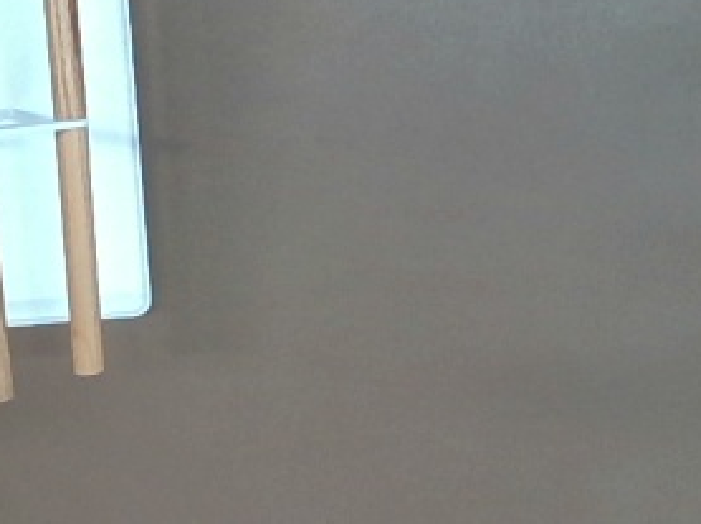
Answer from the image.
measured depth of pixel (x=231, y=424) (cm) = 58.4
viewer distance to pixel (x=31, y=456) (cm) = 56.1
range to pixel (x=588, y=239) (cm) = 61.0
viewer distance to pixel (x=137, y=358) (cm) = 56.3
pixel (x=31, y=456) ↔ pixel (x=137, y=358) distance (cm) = 8.7
